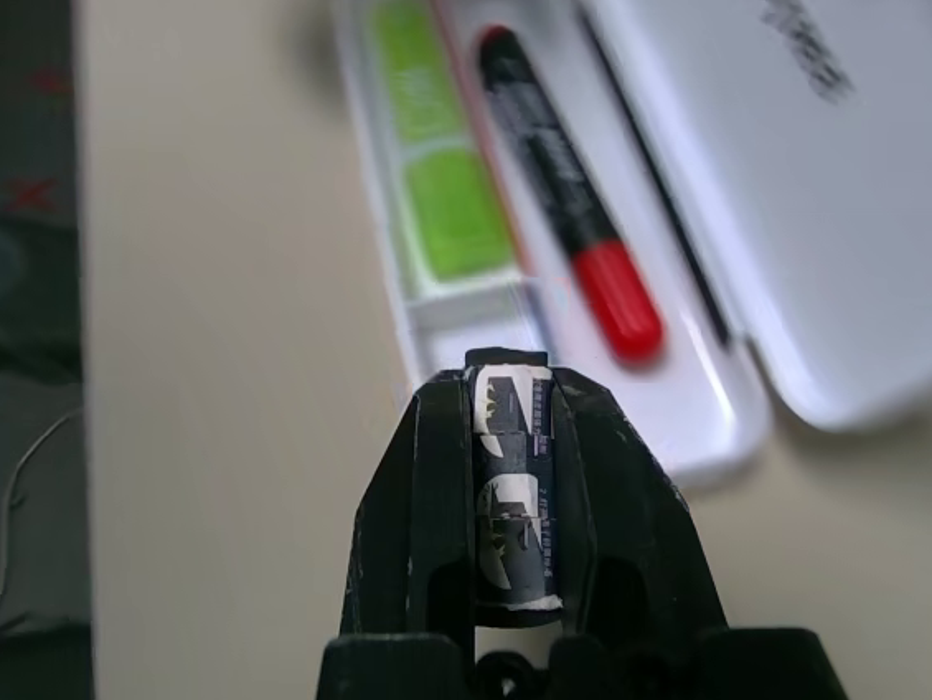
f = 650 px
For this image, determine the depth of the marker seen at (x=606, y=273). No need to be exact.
18 cm
